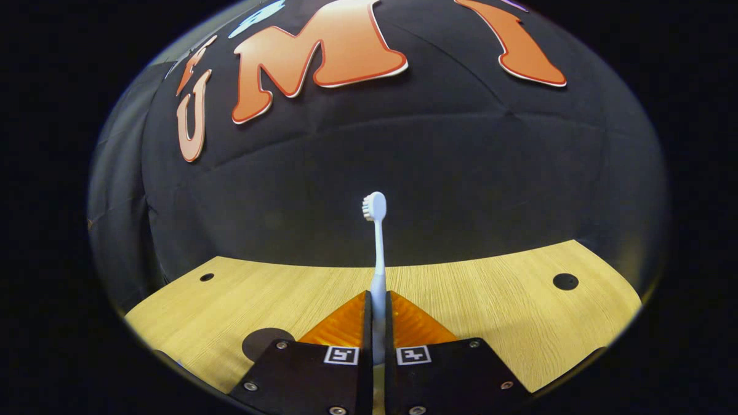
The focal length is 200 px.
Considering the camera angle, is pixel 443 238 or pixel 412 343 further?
pixel 443 238

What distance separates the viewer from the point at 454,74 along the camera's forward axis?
0.702 ft

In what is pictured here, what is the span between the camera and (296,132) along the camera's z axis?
0.31 metres

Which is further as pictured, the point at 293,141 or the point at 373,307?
the point at 293,141

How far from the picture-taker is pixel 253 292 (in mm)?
326

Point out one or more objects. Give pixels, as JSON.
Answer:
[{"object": "toothbrush", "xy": [378, 241]}]

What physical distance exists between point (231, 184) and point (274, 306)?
337 mm

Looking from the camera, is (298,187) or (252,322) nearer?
(252,322)

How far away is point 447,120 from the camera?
0.25 meters

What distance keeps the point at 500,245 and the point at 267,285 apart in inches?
18.70

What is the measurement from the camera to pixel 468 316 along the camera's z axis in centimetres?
19.6

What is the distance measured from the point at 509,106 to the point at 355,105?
248 millimetres

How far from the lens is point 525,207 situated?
0.26 m

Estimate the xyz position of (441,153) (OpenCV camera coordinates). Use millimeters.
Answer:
(107, -93, 273)

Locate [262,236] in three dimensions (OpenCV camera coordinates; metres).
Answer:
(-0.263, 0.080, 0.433)

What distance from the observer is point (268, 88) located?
0.28m

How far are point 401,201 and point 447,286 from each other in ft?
0.57

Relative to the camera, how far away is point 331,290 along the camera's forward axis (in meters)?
0.32
